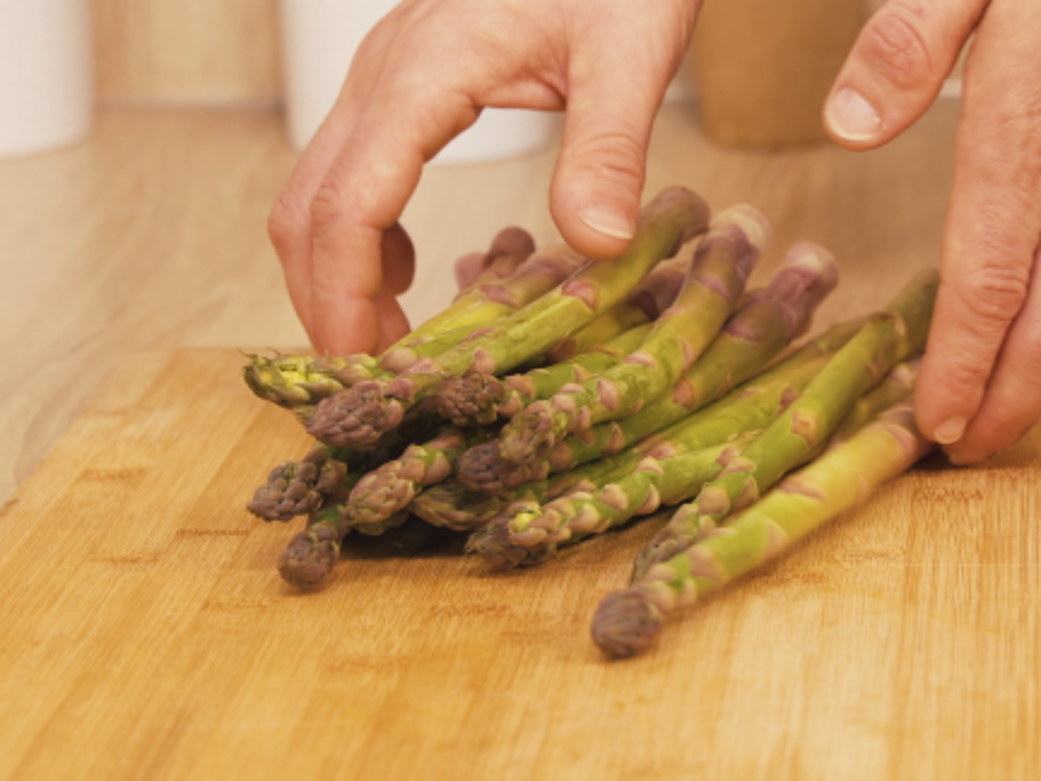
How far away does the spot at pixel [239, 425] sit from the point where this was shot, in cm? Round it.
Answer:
74
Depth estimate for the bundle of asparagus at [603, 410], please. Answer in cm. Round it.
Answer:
64
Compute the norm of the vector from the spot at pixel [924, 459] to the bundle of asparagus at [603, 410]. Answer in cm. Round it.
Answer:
11
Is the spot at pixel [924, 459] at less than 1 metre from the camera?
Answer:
yes
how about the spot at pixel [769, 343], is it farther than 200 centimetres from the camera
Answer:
no
